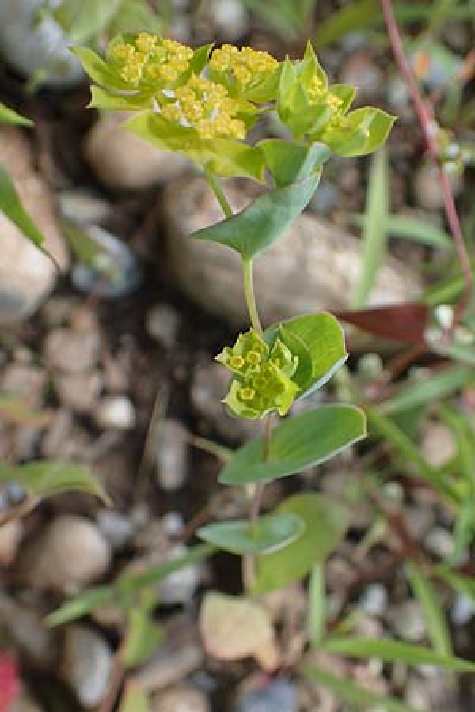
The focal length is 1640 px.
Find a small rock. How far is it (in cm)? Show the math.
Position in the image: (281, 269)
Opposite edges: (170, 238), (417, 295)
Span in the image = sqrt((417 - 170)^2 + (295 - 238)^2) = 253 px
Actual span ≈ 7.1 cm
Depth = focal length * actual span / span in the image = 1640 * 7.1 / 253 = 46.0 cm
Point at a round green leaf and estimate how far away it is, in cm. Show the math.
Position in the image: (296, 445)
Opposite edges: (220, 480), (363, 415)
Span in the image = sqrt((363 - 220)^2 + (480 - 415)^2) = 157 px
Actual span ≈ 3.0 cm
Depth = focal length * actual span / span in the image = 1640 * 3.0 / 157 = 31.3 cm
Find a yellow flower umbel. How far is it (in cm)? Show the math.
Position in the image: (258, 377)
Opposite edges: (249, 331), (268, 412)
Span in the image = sqrt((268 - 249)^2 + (412 - 331)^2) = 83 px
Actual span ≈ 1.4 cm
Depth = focal length * actual span / span in the image = 1640 * 1.4 / 83 = 27.7 cm
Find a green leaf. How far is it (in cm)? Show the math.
Position in the image: (374, 228)
Opposite edges: (361, 307), (383, 151)
Span in the image = sqrt((383 - 361)^2 + (307 - 151)^2) = 158 px
Actual span ≈ 4.4 cm
Depth = focal length * actual span / span in the image = 1640 * 4.4 / 158 = 45.7 cm
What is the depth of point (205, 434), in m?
0.457
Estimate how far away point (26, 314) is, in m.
0.447
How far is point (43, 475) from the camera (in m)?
0.371
